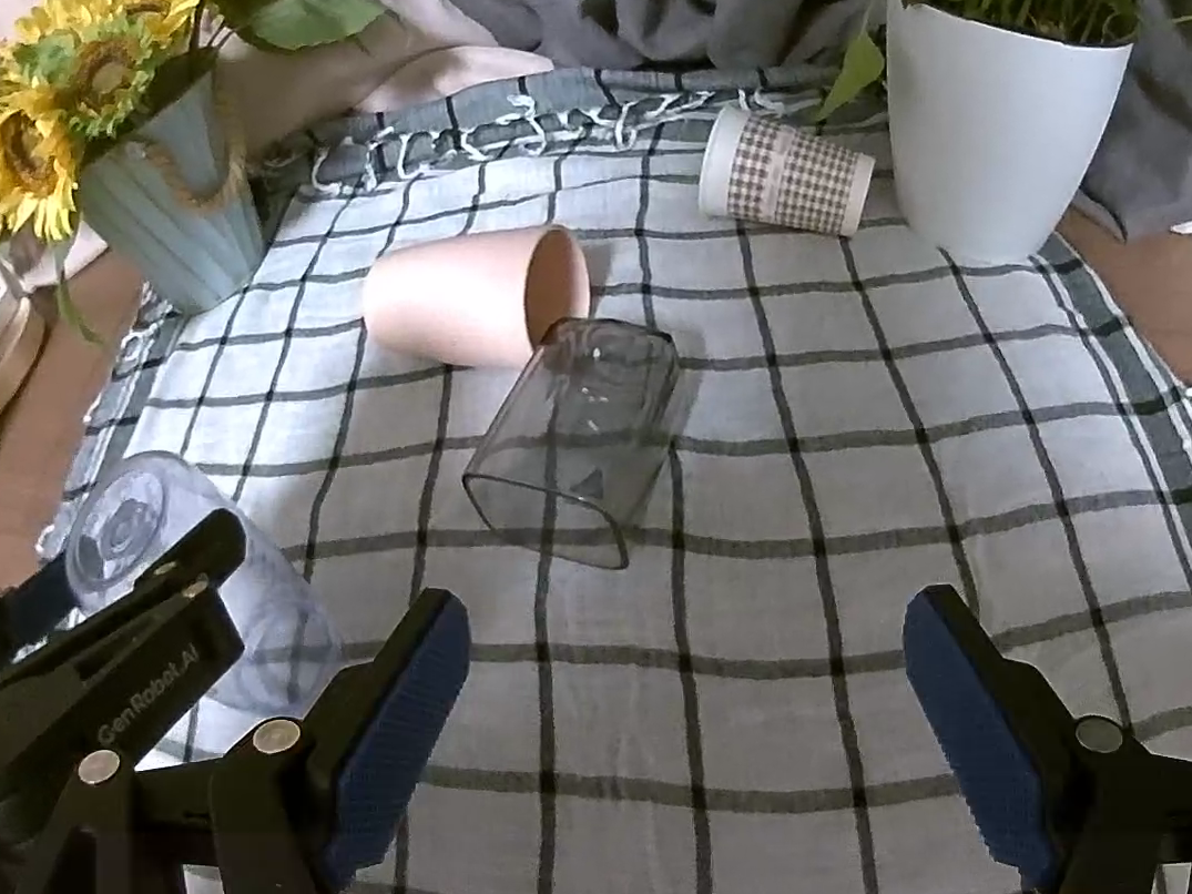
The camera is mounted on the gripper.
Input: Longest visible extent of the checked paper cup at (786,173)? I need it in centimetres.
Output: About 9.3 cm, I think.
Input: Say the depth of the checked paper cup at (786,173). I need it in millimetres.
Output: The depth is 362 mm.
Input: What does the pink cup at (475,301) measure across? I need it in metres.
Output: About 0.065 m.
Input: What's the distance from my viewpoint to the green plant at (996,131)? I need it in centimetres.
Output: 30.0 cm from the camera.
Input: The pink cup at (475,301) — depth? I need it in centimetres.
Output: Roughly 30.2 cm.
